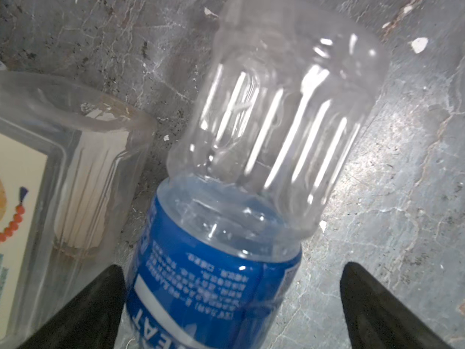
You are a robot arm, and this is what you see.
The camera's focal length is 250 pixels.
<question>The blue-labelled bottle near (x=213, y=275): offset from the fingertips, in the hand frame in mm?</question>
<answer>To get to the blue-labelled bottle: 6 mm left, 18 mm up and 10 mm back.</answer>
